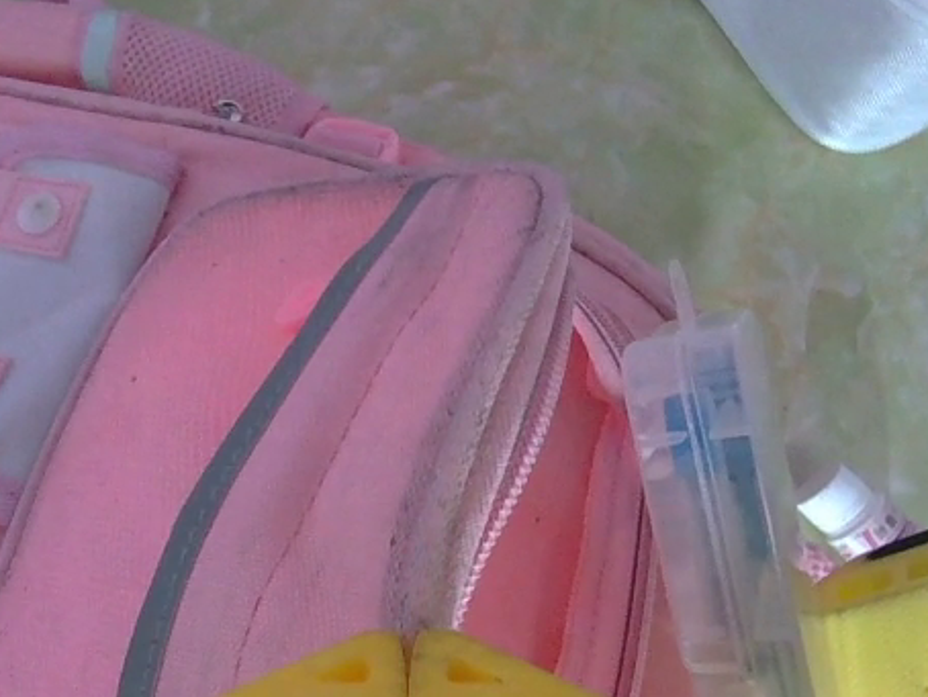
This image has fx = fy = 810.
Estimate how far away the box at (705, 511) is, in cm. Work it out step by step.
Real size: about 2.5 cm
Endpoints: (653, 522), (791, 493)
Size in the image = sqrt((791 - 653)^2 + (522 - 493)^2) = 141 px
Depth = focal length * real size / size in the image = 810 * 2.5 / 141 = 14.4 cm
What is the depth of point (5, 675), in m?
0.19
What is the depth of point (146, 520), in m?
0.20
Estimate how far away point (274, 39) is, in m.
0.38
